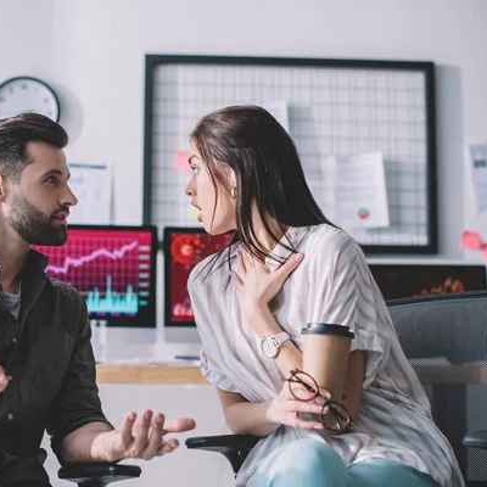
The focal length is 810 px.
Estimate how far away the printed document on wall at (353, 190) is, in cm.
290.2
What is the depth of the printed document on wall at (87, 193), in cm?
287.5
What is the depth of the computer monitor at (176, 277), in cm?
266.0
